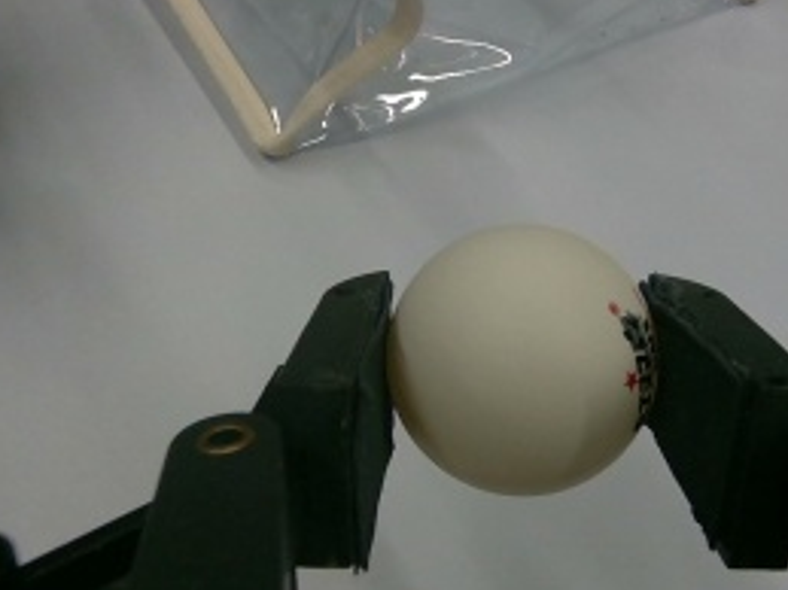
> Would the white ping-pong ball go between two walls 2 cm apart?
No
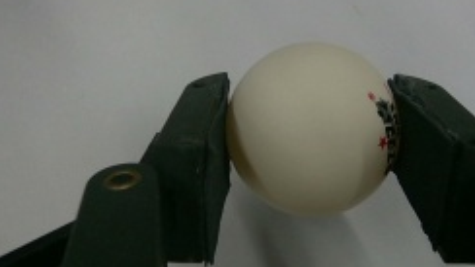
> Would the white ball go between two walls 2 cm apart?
No
